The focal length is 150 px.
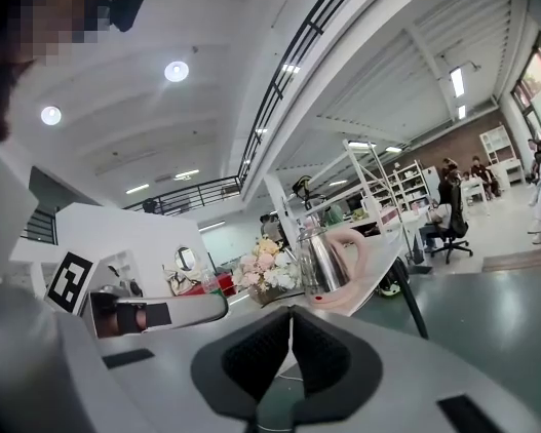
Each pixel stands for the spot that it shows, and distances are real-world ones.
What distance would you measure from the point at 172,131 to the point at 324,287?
21.340 feet

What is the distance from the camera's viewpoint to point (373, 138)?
3323mm

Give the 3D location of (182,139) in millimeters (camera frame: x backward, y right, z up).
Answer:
(-5271, -3345, 2915)

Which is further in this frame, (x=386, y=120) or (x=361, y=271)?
(x=386, y=120)

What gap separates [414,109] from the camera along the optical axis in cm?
237.2

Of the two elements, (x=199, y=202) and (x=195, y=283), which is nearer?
(x=195, y=283)

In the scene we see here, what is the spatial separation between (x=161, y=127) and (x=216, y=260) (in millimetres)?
5030

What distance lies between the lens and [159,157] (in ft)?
18.157

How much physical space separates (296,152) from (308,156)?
59.3 centimetres

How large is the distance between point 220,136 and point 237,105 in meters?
1.952

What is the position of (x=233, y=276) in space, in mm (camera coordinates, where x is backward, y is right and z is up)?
(-560, -144, -225)

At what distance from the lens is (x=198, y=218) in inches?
190.40

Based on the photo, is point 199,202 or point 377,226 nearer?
point 377,226

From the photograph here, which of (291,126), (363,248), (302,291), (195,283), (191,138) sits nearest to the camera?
(363,248)

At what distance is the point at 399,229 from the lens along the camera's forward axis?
1.654 metres

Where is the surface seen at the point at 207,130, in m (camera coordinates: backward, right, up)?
(-5.425, -2.406, 3.235)

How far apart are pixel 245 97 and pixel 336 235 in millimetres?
4898

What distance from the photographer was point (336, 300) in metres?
0.337

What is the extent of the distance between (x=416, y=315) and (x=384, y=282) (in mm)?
739

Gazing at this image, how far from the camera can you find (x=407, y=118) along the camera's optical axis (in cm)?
277.0

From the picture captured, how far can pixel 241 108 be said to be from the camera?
4.173 meters

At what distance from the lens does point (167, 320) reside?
0.116 metres

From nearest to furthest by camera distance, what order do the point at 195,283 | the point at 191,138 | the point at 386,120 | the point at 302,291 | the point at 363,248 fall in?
the point at 363,248 < the point at 302,291 < the point at 195,283 < the point at 386,120 < the point at 191,138
